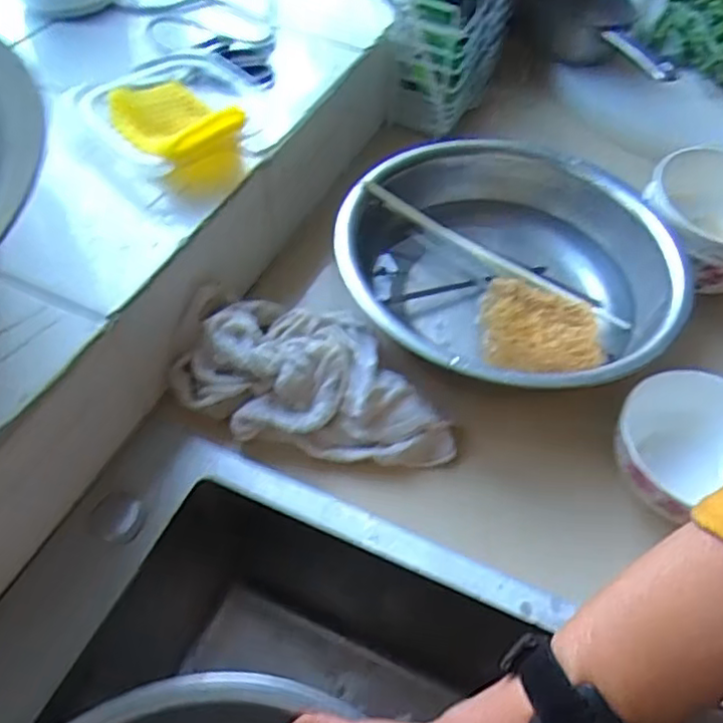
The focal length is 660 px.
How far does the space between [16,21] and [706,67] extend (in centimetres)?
77.0

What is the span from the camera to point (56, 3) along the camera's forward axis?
2.266 ft

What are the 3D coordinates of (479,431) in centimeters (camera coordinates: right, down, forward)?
(9.3, 5.5, 51.7)

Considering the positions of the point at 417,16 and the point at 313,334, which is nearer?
the point at 313,334

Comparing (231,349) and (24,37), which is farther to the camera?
(24,37)

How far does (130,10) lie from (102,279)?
1.428 ft

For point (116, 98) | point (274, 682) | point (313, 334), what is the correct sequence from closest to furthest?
point (274, 682)
point (313, 334)
point (116, 98)

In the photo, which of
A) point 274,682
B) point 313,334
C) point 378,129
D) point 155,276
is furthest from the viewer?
point 378,129

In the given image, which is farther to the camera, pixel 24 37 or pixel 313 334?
pixel 24 37

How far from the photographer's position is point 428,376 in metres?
0.52

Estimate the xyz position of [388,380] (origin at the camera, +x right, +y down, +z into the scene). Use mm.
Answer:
(20, 14, 492)

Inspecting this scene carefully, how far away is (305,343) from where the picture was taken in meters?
0.49

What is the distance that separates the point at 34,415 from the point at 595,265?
480mm

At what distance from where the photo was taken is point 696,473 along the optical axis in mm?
508

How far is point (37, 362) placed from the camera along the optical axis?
40.8 centimetres

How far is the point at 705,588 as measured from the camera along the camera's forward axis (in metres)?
0.27

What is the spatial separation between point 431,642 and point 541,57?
0.74 metres

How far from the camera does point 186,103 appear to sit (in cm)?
58.0

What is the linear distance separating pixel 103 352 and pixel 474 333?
287 mm

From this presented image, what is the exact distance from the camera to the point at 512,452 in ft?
1.71

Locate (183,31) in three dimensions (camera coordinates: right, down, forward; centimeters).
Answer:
(-18.0, -33.4, 66.4)

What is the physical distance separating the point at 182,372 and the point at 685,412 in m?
0.39

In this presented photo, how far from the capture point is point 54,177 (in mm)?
510
